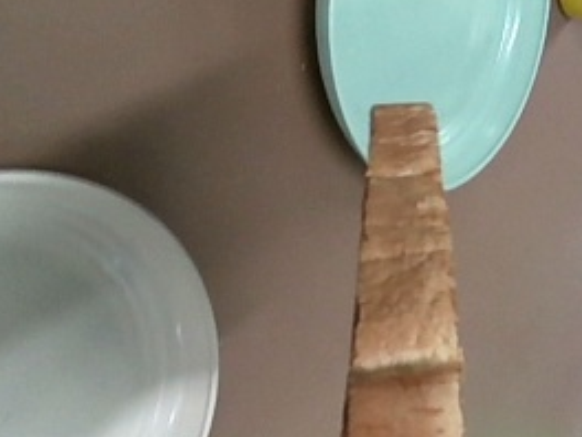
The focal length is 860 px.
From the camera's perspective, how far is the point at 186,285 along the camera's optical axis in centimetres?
37.2

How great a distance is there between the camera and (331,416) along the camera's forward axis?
50.0cm

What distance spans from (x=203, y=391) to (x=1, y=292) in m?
0.104

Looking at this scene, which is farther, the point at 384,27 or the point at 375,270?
the point at 384,27

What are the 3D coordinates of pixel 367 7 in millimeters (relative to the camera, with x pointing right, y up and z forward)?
(39, 105, 432)

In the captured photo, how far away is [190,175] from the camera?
387mm

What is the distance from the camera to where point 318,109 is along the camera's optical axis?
0.435 metres

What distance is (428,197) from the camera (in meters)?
0.164

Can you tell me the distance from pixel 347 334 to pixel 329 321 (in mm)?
19

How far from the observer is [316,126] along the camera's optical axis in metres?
0.436

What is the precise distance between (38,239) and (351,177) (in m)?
0.185

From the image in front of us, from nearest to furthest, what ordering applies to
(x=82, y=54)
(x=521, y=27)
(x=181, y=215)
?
1. (x=82, y=54)
2. (x=181, y=215)
3. (x=521, y=27)

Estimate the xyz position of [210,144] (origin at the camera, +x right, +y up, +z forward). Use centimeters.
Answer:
(-3.4, 3.2, 39.1)

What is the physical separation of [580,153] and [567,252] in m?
0.085

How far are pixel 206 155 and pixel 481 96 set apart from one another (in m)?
0.198

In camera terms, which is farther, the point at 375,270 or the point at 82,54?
the point at 82,54

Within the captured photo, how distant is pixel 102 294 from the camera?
353 millimetres

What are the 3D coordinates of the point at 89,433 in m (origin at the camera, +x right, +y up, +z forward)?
(-0.081, -0.088, 0.367)

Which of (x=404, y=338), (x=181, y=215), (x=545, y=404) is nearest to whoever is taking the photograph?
(x=404, y=338)

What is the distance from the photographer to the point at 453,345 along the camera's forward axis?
0.127 metres

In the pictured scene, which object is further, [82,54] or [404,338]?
[82,54]

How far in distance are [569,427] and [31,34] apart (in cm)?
63.2

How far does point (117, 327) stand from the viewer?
1.190 feet
